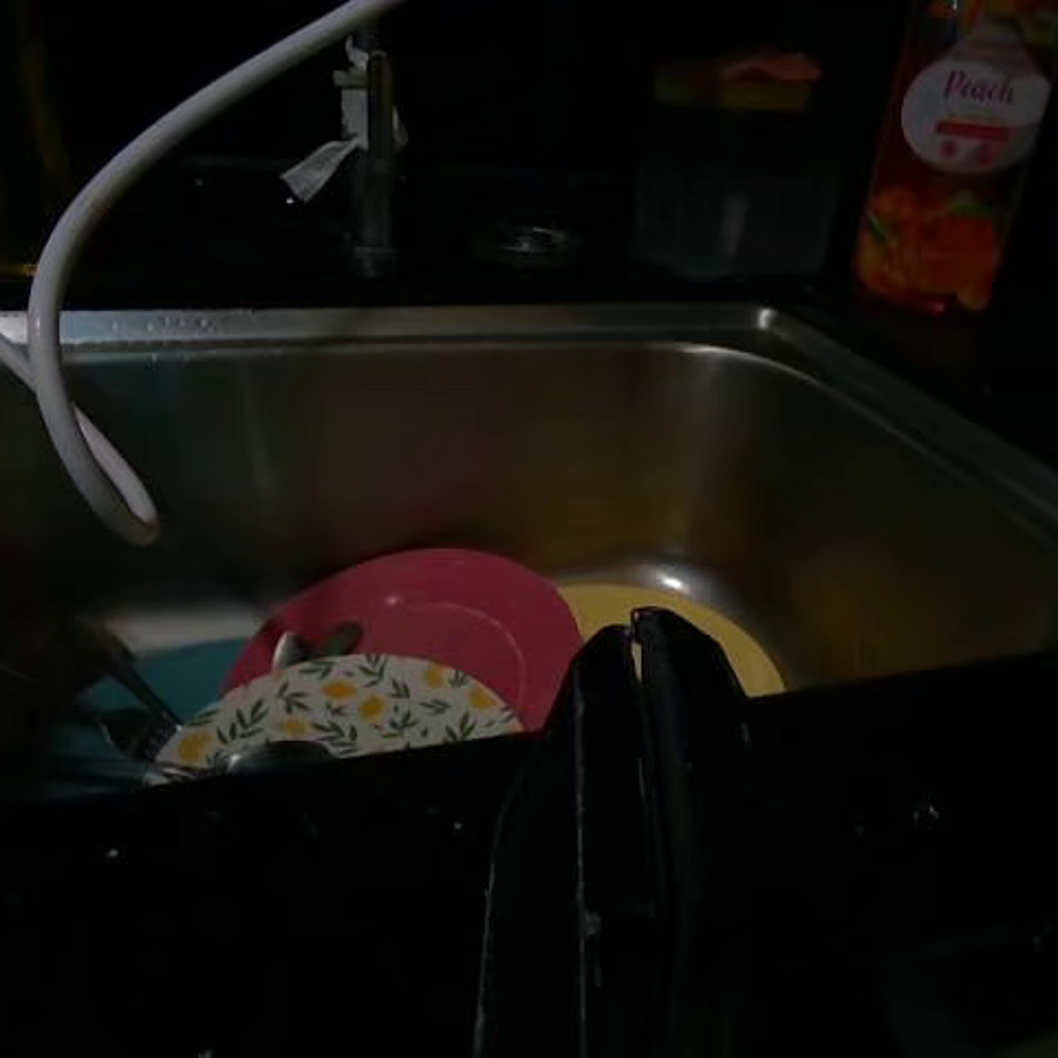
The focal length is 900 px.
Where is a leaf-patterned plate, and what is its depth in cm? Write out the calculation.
Pixel: (355, 704)
Edges: (192, 717), (495, 694)
Apparent span = sqrt((495 - 192)**2 + (717 - 694)**2) = 304 px
Actual span ~ 16.3 cm
Distance from the camera = focal length * actual span / apparent span = 900 * 16.3 / 304 = 48.3 cm
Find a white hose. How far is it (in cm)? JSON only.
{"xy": [307, 42], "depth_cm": 40.9}
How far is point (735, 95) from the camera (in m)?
0.55
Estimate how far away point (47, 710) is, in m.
0.49
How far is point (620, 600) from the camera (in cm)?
61.9
